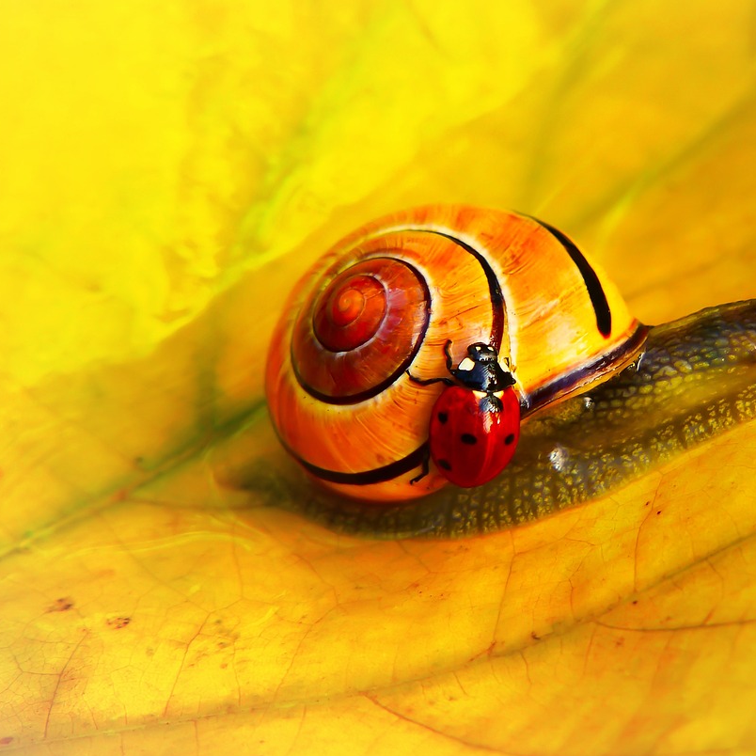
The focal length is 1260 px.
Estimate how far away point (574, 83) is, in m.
0.085
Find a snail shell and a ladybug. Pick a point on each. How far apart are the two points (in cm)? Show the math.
Snail shell: pixel (414, 324), depth ~ 7.0 cm
Ladybug: pixel (473, 417), depth ~ 6.8 cm
Offset across the image ~ 0.6 cm
Depth offset = 7.0 - 6.8 = 0.2 cm
Distance = sqrt(offset across the image**2 + depth offset**2) = sqrt(0.6**2 + 0.2**2) = 0.6 cm
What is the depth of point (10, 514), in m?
0.073
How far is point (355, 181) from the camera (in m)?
0.083
